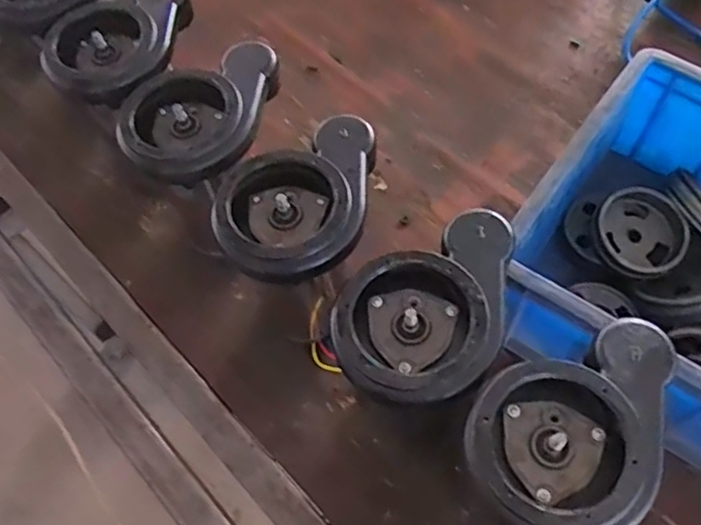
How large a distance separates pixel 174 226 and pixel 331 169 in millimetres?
280

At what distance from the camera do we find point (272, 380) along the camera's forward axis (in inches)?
25.95

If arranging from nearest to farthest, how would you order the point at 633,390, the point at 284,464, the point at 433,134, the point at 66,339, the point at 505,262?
the point at 633,390 → the point at 505,262 → the point at 284,464 → the point at 66,339 → the point at 433,134

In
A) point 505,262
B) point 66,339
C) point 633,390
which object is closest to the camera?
point 633,390

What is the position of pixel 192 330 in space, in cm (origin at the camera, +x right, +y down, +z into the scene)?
(-16.7, 7.2, 68.3)

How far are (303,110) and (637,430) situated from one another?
0.573m

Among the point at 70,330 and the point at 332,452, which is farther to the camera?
the point at 70,330

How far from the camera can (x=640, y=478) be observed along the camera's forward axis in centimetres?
41.2

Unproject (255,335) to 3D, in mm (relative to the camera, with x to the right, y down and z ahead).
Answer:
(-99, 76, 667)

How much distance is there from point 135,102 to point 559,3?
623 millimetres

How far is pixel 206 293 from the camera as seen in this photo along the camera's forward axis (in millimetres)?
716

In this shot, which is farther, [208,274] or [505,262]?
[208,274]

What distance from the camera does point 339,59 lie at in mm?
898

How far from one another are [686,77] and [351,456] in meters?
0.494

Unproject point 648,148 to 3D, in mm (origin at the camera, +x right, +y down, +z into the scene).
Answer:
(335, -128, 733)

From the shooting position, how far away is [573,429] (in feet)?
1.472

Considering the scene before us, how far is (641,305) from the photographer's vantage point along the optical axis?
24.92 inches

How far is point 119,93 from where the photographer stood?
2.043 feet

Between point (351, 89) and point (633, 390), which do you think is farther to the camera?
point (351, 89)

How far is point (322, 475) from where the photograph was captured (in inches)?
24.38

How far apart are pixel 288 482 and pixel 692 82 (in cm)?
55.2

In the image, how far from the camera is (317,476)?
61.9cm

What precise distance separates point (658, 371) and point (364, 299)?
212 millimetres
